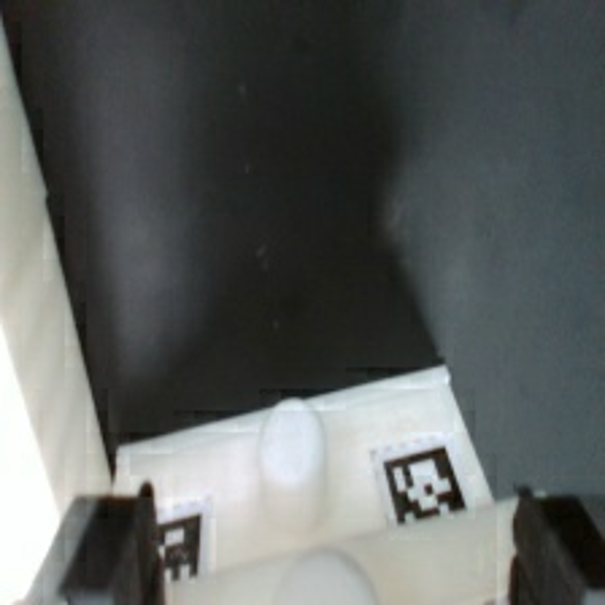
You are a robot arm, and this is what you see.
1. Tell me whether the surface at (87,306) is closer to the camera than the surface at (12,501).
no
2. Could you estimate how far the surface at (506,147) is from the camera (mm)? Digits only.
128
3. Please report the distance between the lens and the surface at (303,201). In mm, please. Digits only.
125
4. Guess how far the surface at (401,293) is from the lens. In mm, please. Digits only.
139
